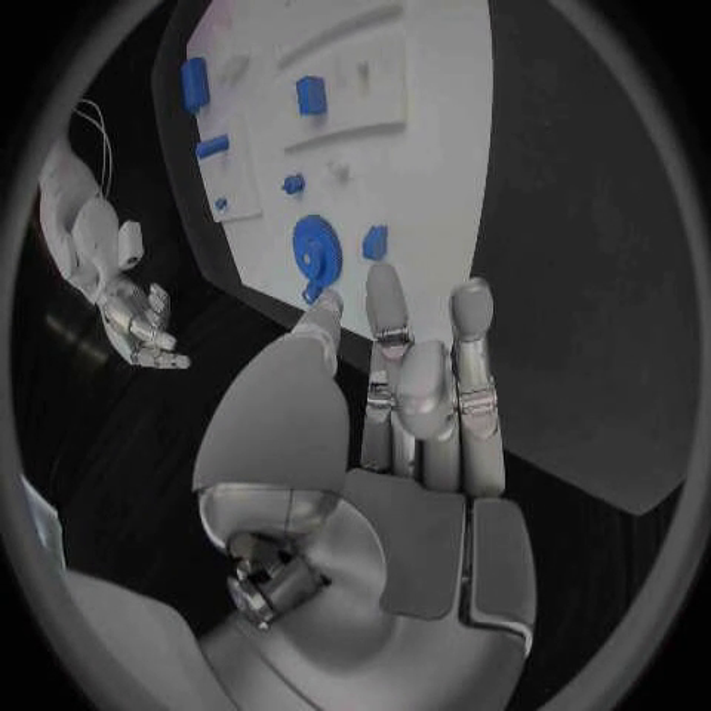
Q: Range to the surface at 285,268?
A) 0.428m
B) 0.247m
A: B
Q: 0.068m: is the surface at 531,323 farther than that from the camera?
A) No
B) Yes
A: B
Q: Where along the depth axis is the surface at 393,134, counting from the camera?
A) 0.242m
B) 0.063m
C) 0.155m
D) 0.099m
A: D
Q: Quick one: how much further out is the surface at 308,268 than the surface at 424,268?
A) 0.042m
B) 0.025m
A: A
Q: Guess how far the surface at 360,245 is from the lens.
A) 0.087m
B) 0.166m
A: B
